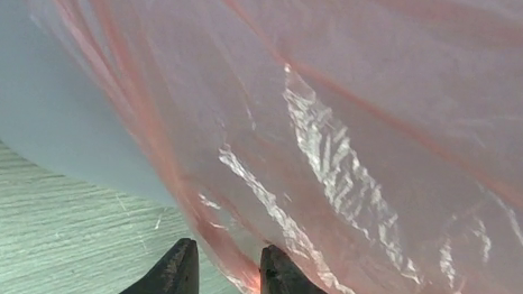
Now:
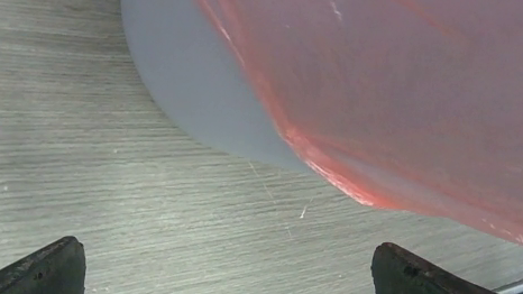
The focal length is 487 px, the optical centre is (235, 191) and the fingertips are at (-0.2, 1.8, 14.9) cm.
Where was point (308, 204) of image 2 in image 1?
[162, 213]
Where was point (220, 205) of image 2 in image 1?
[67, 223]
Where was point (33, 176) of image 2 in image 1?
out of view
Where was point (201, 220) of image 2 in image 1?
[44, 243]
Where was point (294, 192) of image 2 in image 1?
[148, 201]
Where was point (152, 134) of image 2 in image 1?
out of view
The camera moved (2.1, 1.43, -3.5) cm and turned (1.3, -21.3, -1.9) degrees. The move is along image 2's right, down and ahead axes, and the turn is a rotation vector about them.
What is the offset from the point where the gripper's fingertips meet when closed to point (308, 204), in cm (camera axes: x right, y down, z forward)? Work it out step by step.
Match in image 1: (162, 213)
Lens distortion: small
Without the rotation = (162, 213) rotated by (-1.3, 21.3, 1.9) degrees = (345, 225)
Disparity in x = 345 - 308 = 37 px
Pixels from centre = 345 - 235 = 110 px
Depth = (focal length * move right - pixels from centre * move ahead) / disparity = (487 * 2.1 - 110 * (-3.5)) / 37 = (1022.7 - (-385)) / 37 = 1407.7 / 37 = 38.0 cm
Right of the camera = (x - centre x) * depth / focal length = (308 - 235) * 38.0 / 487 = 5.7 cm
Down from the camera = (y - centre y) * depth / focal length = (204 - 191) * 38.0 / 487 = 1.0 cm
Offset = (right, down, depth) - fingertips = (5.7, 1.0, 38.0) - (-0.2, 1.8, 14.9) = (5.9, -0.8, 23.1) cm
Would closing now pinch that exact spot? no
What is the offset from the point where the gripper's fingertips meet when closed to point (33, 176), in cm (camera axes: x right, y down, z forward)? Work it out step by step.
Match in image 1: out of view, so can't triangulate
Depth ≈ 26.8 cm
Right of the camera = (x - centre x) * depth / focal length = (33 - 235) * 26.8 / 487 = -11.1 cm
Down from the camera = (y - centre y) * depth / focal length = (176 - 191) * 26.8 / 487 = -0.8 cm
Offset = (right, down, depth) - fingertips = (-11.1, -0.8, 26.8) - (-0.2, 1.8, 14.9) = (-10.9, -2.6, 11.9) cm
Would closing now pinch that exact spot? no
